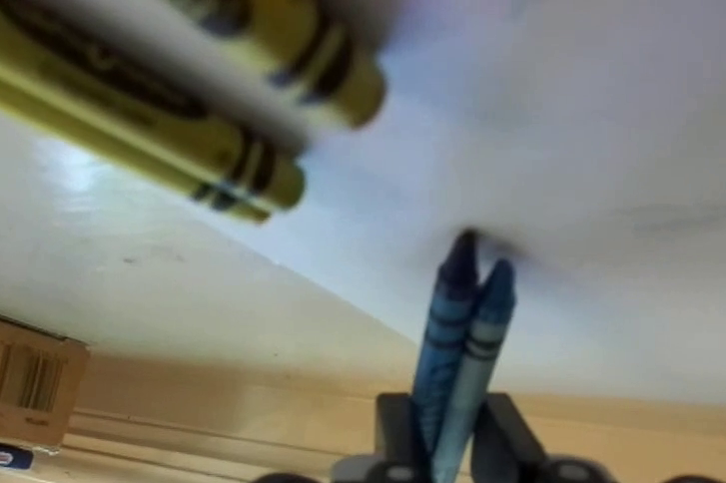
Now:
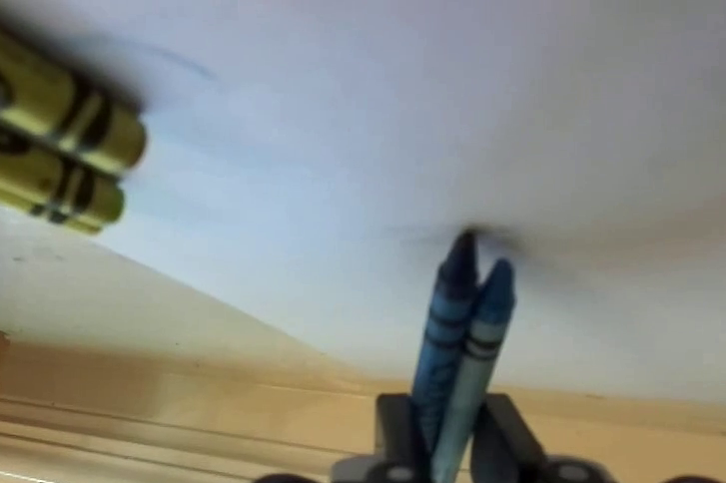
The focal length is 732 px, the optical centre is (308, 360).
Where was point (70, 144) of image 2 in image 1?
[293, 96]
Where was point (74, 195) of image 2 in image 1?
[253, 172]
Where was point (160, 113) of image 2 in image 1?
[400, 54]
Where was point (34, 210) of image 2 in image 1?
[199, 192]
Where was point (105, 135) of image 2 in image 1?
[342, 81]
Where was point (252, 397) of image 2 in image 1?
[343, 411]
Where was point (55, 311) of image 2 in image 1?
[150, 320]
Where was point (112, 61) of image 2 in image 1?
out of view
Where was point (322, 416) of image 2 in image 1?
hidden
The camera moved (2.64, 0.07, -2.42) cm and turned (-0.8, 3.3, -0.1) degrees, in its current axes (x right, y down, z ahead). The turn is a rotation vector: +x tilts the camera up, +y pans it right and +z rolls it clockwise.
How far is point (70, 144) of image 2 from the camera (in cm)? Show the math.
Same point in image 1: (293, 96)
Lens distortion: small
Without the rotation = (293, 96) rotated by (0.8, -3.3, 0.1) degrees = (251, 84)
Parallax in x = 251 - 70 = 181 px
Pixels from centre = 251 - 308 = -57 px
Depth = (focal length * move right - pixels from centre * move ahead) / parallax = (732 * 2.64 - (-57) * (-2.42)) / 181 = (1932.48 - 137.94) / 181 = 1794.54 / 181 = 9.9 cm
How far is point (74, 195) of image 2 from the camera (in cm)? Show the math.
Same point in image 1: (253, 172)
Lens distortion: small
Without the rotation = (253, 172) rotated by (0.8, -3.3, 0.1) degrees = (210, 160)
Parallax in x = 210 - 74 = 136 px
Pixels from centre = 210 - 308 = -98 px
Depth = (focal length * move right - pixels from centre * move ahead) / parallax = (732 * 2.64 - (-98) * (-2.42)) / 136 = (1932.48 - 237.16) / 136 = 1695.32 / 136 = 12.5 cm
